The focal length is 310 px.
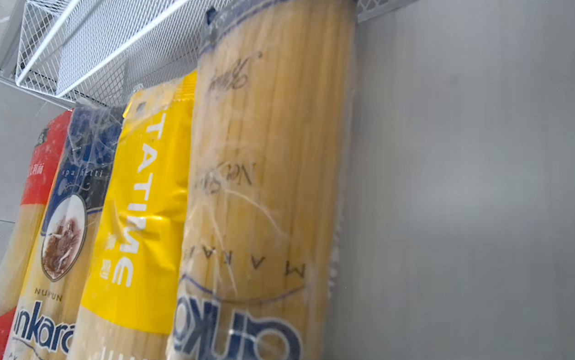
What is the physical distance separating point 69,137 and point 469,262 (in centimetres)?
25.2

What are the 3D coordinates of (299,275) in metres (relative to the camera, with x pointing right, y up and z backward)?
(0.003, -0.024, -0.082)

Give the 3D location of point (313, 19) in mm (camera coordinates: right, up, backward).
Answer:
(7, 46, -100)

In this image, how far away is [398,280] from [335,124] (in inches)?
1.85

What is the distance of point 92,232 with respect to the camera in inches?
7.07

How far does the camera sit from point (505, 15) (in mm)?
99

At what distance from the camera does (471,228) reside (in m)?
0.089

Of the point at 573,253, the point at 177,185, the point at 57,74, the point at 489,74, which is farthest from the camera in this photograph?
the point at 57,74

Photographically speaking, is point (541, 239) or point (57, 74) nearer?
point (541, 239)

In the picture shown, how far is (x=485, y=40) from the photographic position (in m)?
0.100

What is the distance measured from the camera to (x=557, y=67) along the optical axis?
8.9 cm

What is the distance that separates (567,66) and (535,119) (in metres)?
0.013

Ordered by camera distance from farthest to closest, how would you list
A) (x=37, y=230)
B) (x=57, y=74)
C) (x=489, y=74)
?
(x=57, y=74) → (x=37, y=230) → (x=489, y=74)

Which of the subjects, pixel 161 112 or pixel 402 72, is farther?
pixel 161 112

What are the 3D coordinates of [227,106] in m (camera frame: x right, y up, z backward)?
(-0.022, 0.023, -0.105)

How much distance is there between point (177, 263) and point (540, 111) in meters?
0.131

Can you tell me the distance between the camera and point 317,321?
8.1cm

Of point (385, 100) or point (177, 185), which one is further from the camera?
point (177, 185)

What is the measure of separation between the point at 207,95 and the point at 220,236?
54 millimetres

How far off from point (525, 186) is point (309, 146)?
53 mm

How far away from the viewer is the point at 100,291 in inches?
5.43

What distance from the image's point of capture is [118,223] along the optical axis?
0.147 m

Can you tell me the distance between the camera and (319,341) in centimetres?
8.1
